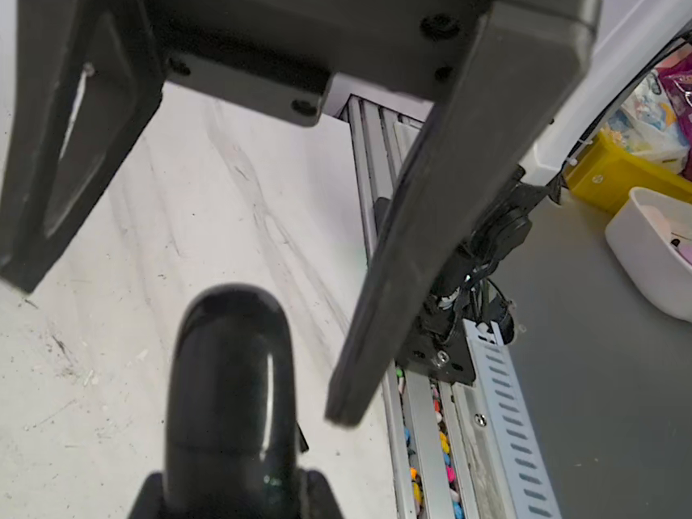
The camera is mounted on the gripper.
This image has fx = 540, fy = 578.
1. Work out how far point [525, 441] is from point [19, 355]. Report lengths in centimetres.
38.4 cm
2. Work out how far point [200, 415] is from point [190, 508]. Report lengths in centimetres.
1.2 cm
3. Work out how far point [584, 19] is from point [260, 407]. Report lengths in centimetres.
8.6 cm
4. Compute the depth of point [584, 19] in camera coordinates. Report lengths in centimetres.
10.6 cm
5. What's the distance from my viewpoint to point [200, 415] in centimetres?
8.2 cm
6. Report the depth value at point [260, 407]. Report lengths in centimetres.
8.5 cm
